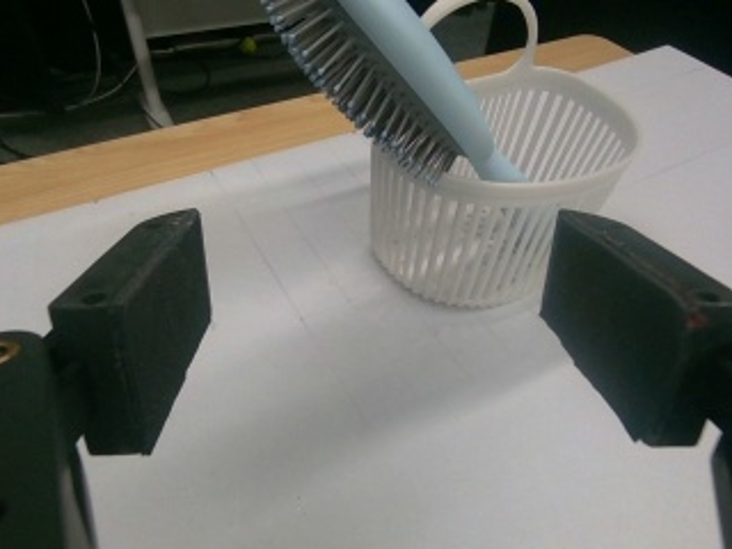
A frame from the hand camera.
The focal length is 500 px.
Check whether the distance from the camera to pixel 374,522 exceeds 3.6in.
yes
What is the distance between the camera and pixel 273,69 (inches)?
72.7in
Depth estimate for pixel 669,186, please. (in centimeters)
39.1cm
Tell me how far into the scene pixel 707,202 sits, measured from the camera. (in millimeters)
381mm
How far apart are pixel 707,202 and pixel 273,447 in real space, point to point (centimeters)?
36.5cm
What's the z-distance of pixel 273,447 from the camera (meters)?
0.225m
